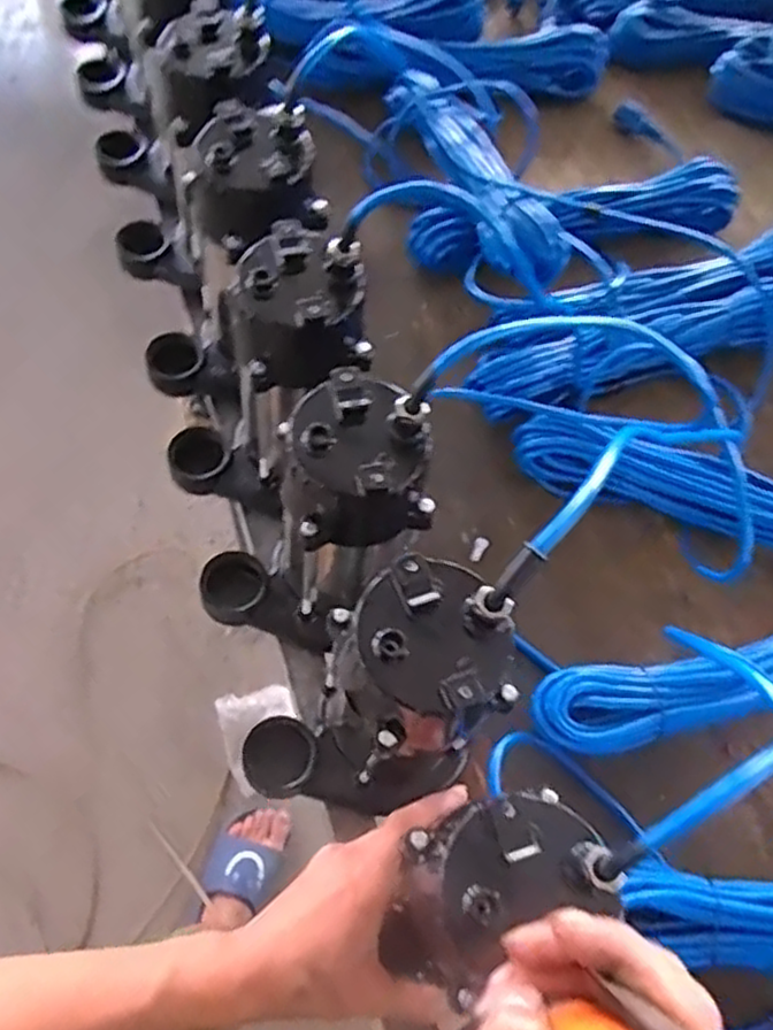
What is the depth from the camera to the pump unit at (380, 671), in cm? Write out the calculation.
Edges: (475, 572), (325, 802)
Real span parallel to the image plane ~ 17.1 cm
Span in the image = sqrt((475 - 325)**2 + (802 - 572)**2) = 275 px
Focal length ~ 800 px
Depth = focal length * real span / span in the image = 800 * 17.1 / 275 = 49.7 cm
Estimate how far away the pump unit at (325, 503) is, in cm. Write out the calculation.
Edges: (399, 387), (263, 631)
Real span parallel to the image plane ~ 19.4 cm
Span in the image = sqrt((399 - 263)**2 + (631 - 387)**2) = 279 px
Depth = focal length * real span / span in the image = 800 * 19.4 / 279 = 55.6 cm
